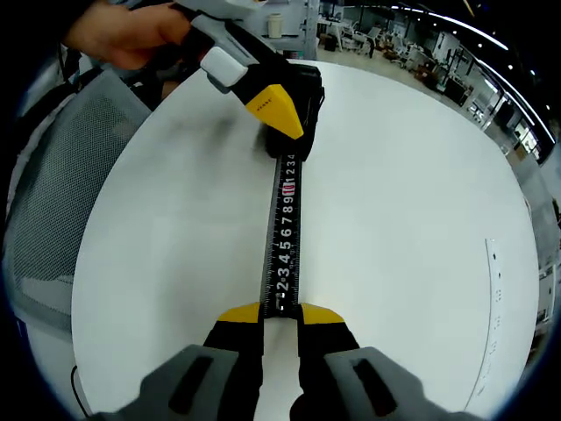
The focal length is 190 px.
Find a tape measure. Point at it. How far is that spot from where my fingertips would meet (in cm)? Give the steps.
Where the fingertips would meet: at (290, 301), depth ≈ 12.5 cm
Tape measure: at (279, 291), depth ≈ 11.6 cm
Forward = object depth - fingertip depth = 11.6 - 12.5 = -0.9 cm
Right of the fingertips ≈ -0.8 cm
Down from the fingertips ≈ -1.2 cm
Total distance = sqrt(forward^2 + right^2 + down^2) = sqrt((-0.9)^2 + (-0.8)^2 + (-1.2)^2) = 1.7 cm
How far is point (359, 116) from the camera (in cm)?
23.1
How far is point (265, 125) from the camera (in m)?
0.21
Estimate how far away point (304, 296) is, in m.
0.13
